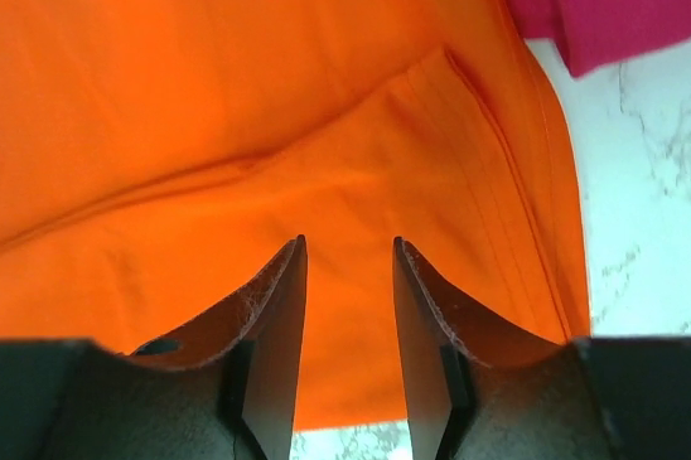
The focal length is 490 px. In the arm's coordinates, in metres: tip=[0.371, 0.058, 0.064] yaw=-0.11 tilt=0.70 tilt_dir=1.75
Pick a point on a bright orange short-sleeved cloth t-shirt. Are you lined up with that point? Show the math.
Bright orange short-sleeved cloth t-shirt: pixel (209, 73)
Where the gripper would land if lowered straight down: (379, 212)
Error right in the image ≈ -0.070 m
Error up in the image ≈ 0.056 m
Image right, in the arm's axes = (cos(yaw), sin(yaw)) = (cos(-0.11), sin(-0.11)) = (0.994, -0.110)
Image up, in the arm's axes = (-sin(yaw), cos(yaw)) = (0.110, 0.994)
Move = error right × image right + error up × image up = -0.070 × (0.994, -0.110) + 0.056 × (0.110, 0.994) = (-0.063, 0.063) m
Goal = tip + move = (0.371, 0.058) + (-0.063, 0.063) = (0.308, 0.121) m
Length of the move = √((-0.063)² + 0.063²) = 0.089 m
Lined up (within 0.02 m)? 0.089 ≥ 0.02, so no
